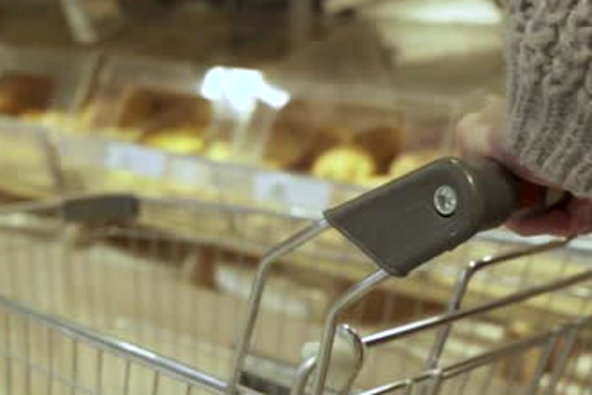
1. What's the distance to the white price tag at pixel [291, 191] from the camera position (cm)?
235 cm
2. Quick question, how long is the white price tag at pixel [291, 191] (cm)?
14 cm
